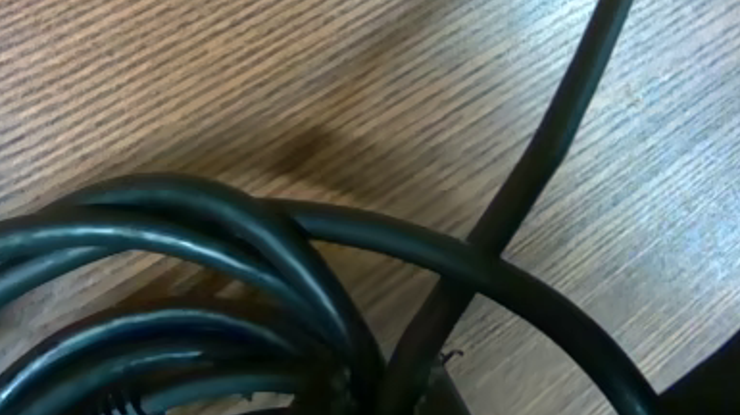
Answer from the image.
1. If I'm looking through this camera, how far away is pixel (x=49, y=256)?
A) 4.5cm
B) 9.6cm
B
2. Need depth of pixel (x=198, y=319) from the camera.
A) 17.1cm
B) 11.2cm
B
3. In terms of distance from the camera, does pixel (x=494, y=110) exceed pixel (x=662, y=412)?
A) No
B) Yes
B
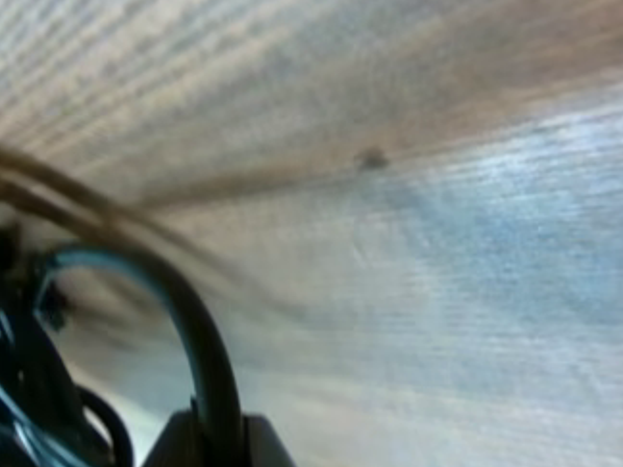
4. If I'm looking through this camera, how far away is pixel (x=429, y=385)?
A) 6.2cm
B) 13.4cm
B
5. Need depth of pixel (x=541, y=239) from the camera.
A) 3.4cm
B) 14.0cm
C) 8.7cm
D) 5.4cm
C
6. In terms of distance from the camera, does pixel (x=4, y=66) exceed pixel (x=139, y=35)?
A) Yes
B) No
A
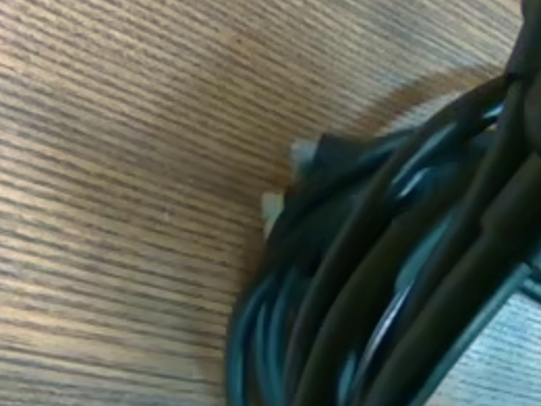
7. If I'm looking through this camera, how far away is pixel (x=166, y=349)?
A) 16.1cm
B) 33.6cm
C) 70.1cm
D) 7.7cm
A
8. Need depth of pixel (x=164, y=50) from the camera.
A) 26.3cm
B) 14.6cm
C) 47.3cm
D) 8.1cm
B
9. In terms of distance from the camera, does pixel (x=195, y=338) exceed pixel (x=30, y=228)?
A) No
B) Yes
B
